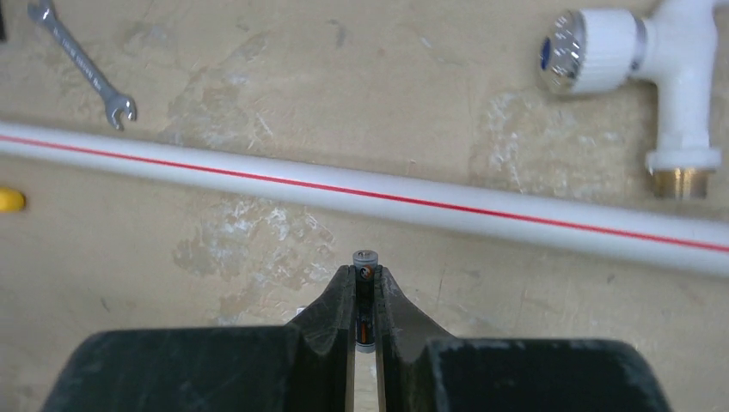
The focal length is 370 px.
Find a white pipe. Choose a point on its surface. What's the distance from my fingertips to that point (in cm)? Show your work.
Where the fingertips would meet: at (366, 277), depth: about 14.8 cm
White pipe: at (664, 240), depth: about 16.6 cm
Forward = object depth - fingertip depth = 16.6 - 14.8 = 1.8 cm
Right of the fingertips: about 13.3 cm
Down from the fingertips: about -1.3 cm
Straight-line distance = sqrt(forward^2 + right^2 + down^2) = sqrt(1.8^2 + 13.3^2 + (-1.3)^2) = 13.5 cm
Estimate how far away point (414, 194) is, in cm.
19.4
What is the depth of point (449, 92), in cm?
21.4
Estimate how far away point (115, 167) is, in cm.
25.2
